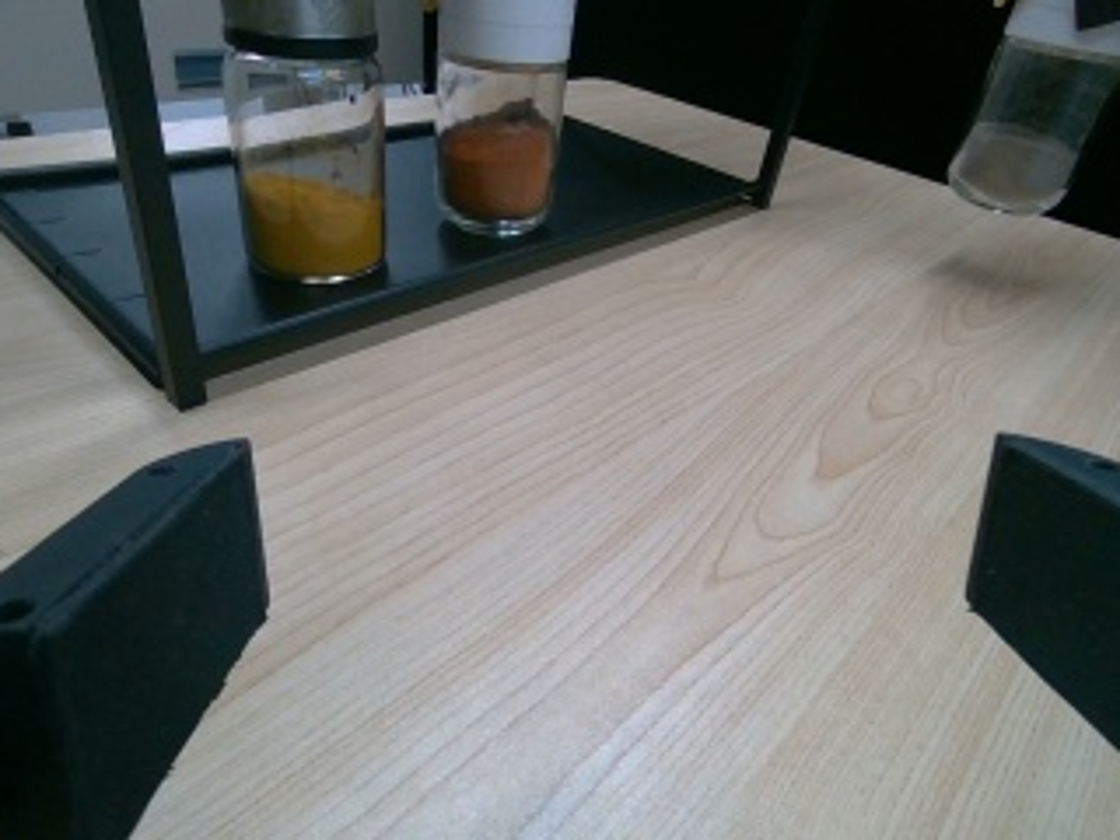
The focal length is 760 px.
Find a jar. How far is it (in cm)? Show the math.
Position in the image: (1041, 113)
Edges: (992, 60), (1097, 117)
Span in the image = √((1097 - 992)² + (117 - 60)²) = 119 px
Actual span ≈ 6.0 cm
Distance = focal length × actual span / span in the image = 760 × 6.0 / 119 = 38.3 cm
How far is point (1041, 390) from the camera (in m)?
0.353
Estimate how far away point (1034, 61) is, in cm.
39.1
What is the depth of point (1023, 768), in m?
0.192
